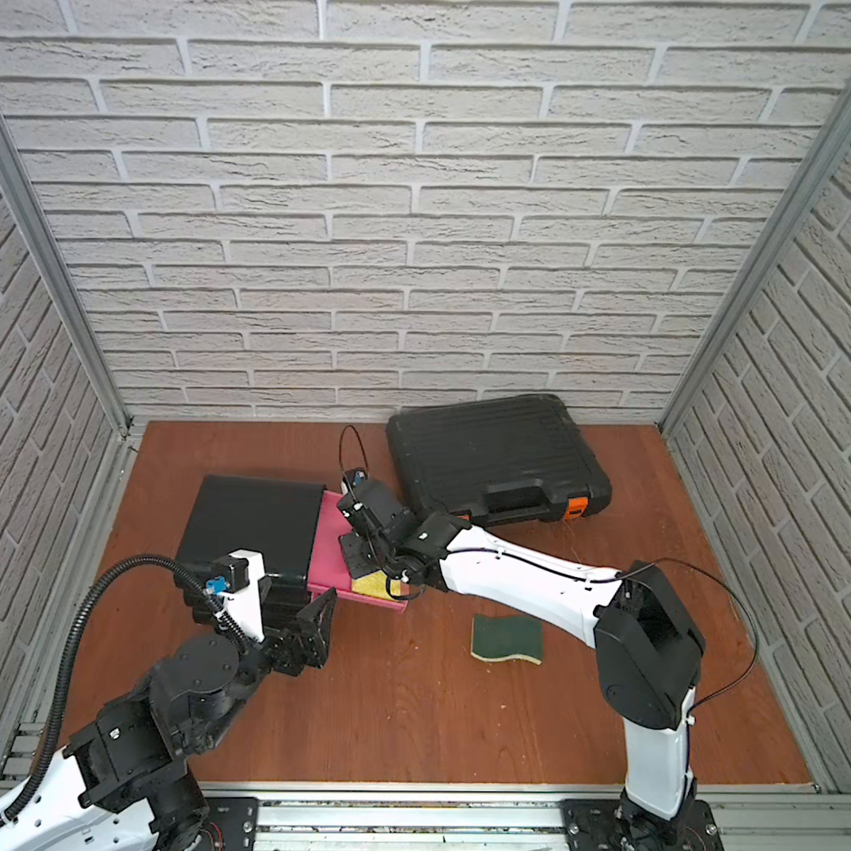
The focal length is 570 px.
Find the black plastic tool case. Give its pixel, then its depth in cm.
(510, 458), 107.6 cm
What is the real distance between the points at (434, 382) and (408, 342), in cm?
12.0
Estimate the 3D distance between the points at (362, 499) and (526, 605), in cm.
22.1
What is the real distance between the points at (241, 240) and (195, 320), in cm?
18.5
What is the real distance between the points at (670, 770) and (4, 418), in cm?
98.5
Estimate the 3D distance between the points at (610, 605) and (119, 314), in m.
0.986
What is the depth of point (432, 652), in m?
0.914
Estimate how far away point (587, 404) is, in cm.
123.9
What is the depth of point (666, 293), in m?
1.049
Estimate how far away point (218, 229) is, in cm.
94.9
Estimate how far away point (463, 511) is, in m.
0.999
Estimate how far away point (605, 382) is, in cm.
120.6
